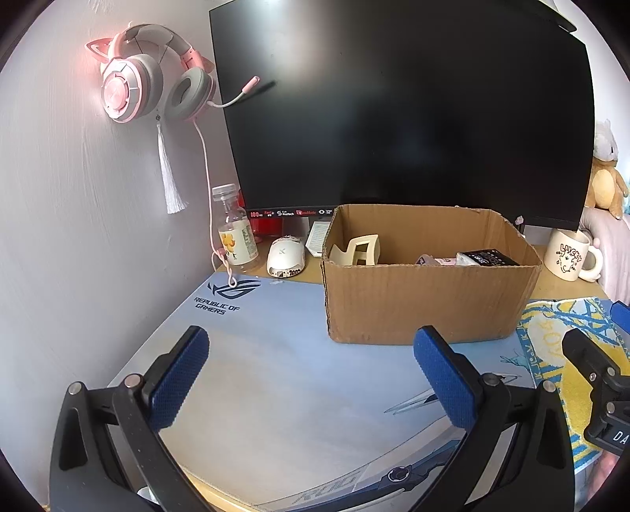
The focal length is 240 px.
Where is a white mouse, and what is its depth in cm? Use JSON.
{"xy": [285, 260], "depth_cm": 38.5}
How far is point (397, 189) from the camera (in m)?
0.306
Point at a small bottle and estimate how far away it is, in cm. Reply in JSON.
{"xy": [235, 230], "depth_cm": 37.4}
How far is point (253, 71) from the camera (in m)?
0.247
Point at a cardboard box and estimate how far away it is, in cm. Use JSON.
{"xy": [379, 305], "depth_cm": 21.0}
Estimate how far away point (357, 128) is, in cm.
27.2
